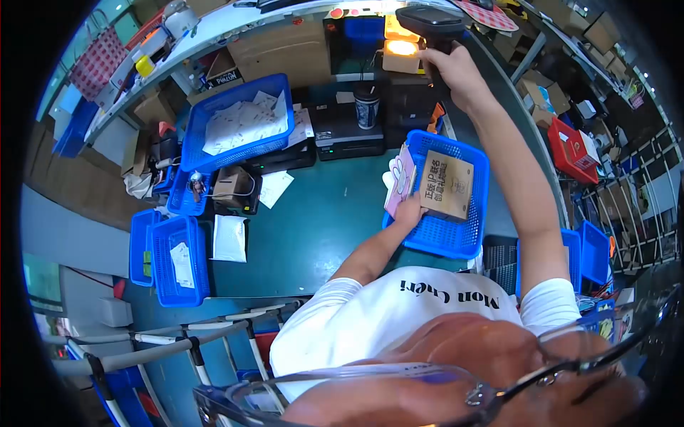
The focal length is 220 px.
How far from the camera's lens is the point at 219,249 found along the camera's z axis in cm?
73.3

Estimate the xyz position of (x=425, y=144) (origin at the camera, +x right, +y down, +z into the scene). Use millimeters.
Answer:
(245, -280, 765)

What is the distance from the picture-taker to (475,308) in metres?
0.240

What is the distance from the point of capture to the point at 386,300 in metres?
0.269

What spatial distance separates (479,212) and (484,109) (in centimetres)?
52.0

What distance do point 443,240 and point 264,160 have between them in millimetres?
728

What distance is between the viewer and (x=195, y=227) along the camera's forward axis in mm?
656

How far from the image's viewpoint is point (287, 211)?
794 millimetres

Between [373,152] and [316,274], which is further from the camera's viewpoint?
[373,152]

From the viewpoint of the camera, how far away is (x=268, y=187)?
32.31 inches

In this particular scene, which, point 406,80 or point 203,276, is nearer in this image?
point 406,80

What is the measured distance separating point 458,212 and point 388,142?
36.3cm

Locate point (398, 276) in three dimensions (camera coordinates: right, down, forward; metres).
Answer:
(0.059, 0.086, 0.324)

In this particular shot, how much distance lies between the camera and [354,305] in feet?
0.867

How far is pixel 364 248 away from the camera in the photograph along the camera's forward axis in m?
0.529

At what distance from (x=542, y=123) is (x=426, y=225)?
101.3cm

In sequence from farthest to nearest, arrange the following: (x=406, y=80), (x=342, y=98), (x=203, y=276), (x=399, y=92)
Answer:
(x=342, y=98), (x=203, y=276), (x=399, y=92), (x=406, y=80)

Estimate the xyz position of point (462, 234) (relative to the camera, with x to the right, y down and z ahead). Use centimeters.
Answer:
(35.7, 5.4, 70.5)

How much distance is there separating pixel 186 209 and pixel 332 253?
0.628 meters

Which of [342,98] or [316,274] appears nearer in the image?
[316,274]

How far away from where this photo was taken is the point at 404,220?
63.5 centimetres

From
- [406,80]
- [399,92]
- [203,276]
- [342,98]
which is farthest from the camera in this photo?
[342,98]

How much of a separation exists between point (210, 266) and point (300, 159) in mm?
561
